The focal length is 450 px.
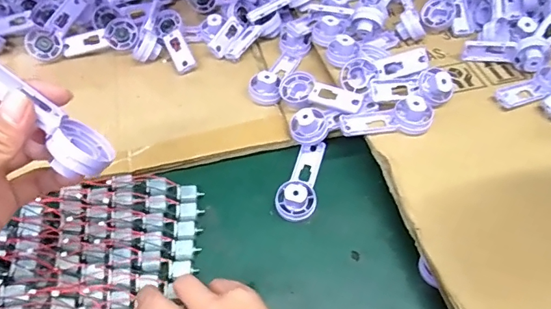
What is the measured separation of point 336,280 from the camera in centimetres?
41.8

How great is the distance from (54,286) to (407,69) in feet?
1.297

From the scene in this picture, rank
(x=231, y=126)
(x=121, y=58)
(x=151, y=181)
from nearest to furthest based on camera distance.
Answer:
1. (x=151, y=181)
2. (x=231, y=126)
3. (x=121, y=58)

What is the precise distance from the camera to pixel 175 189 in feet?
1.489

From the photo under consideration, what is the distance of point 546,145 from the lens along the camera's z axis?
1.576 ft

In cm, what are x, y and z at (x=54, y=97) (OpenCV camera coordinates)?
(-13.7, -3.6, 28.1)

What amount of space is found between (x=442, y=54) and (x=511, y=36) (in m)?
0.086

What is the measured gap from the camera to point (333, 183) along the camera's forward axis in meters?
0.465

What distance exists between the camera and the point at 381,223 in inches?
17.50

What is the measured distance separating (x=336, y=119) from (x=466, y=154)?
13.6cm

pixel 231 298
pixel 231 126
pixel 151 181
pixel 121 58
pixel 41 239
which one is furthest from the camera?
pixel 121 58

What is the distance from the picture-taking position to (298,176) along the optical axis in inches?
18.67

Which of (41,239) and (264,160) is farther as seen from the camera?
(264,160)

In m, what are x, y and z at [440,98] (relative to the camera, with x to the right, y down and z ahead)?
(0.177, -0.060, 0.486)

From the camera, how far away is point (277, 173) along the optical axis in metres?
0.477

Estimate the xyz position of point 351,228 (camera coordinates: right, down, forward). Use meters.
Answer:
(0.075, 0.073, 0.444)

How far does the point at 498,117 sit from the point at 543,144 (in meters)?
0.054

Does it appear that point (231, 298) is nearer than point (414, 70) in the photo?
Yes

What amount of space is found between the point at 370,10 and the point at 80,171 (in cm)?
39.5

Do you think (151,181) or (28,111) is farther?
(151,181)

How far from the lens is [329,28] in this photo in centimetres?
54.3

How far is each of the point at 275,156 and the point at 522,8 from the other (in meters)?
0.348

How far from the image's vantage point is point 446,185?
1.435 ft
